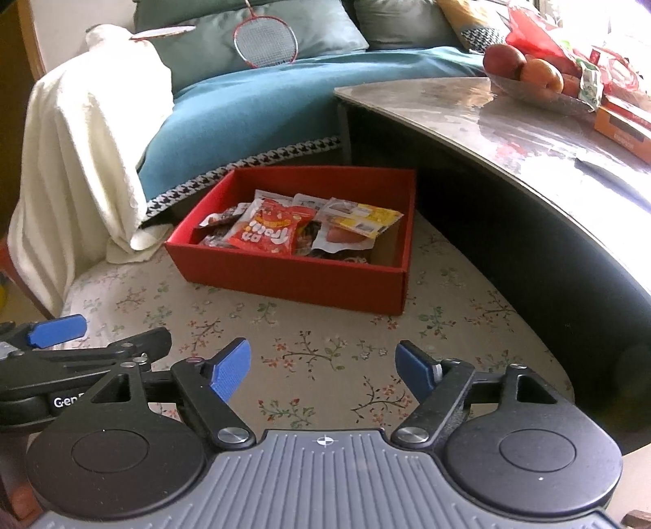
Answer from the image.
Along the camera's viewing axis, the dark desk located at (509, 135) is 273 millimetres out.
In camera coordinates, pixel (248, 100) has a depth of 423 millimetres.
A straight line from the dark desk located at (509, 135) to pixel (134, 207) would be 495 millimetres long.
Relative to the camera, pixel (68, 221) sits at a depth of 362 millimetres.
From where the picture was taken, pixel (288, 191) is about 431 millimetres away.
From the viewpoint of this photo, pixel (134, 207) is 365 millimetres away.
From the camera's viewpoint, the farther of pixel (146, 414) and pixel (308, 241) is pixel (308, 241).
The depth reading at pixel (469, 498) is 39 millimetres.
